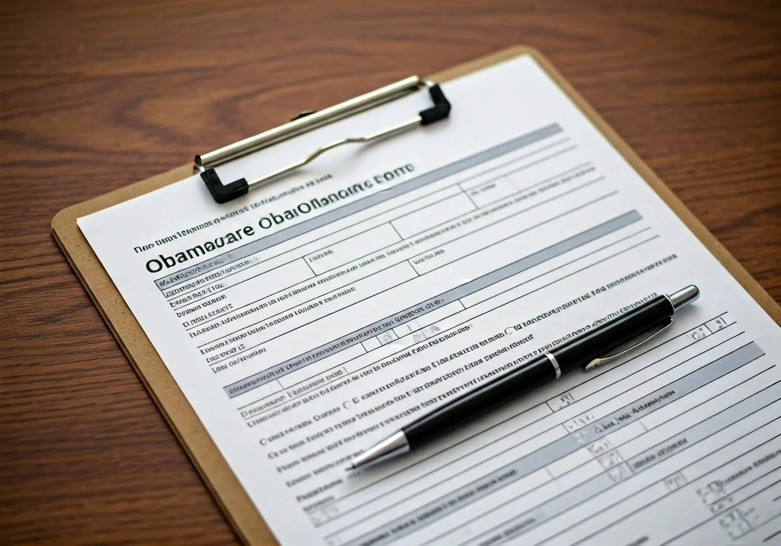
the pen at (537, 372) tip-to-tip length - 13.4 cm
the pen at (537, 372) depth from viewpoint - 38.8 cm
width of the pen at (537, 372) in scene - 0.9 cm
